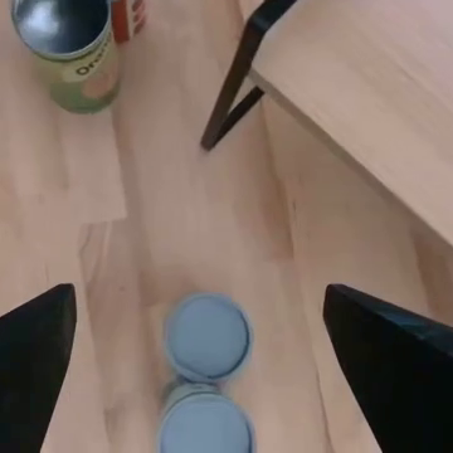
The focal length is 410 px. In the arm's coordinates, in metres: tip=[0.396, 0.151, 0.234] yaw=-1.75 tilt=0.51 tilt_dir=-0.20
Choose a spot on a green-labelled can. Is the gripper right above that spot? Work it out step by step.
Green-labelled can: pixel (68, 44)
Spot straight below the gripper: (177, 292)
Gap right in the picture ≈ -0.076 m
Gap up in the picture ≈ 0.164 m
Picture right, in the arm's axes = (cos(yaw), sin(yaw)) = (cos(-1.75), sin(-1.75)) = (-0.178, -0.984)
Picture up, in the arm's axes = (-sin(yaw), cos(yaw)) = (0.984, -0.178)
Move = gap right * picture right + gap up * picture up = -0.076 * (-0.178, -0.984) + 0.164 * (0.984, -0.178) = (0.175, 0.046) m
Target = tip + move = (0.396, 0.151) + (0.175, 0.046) = (0.571, 0.197) m
Distance to move = sqrt(0.175^2 + 0.046^2) = 0.181 m
Lined up (within 0.02 m)? 0.181 >= 0.02, so no
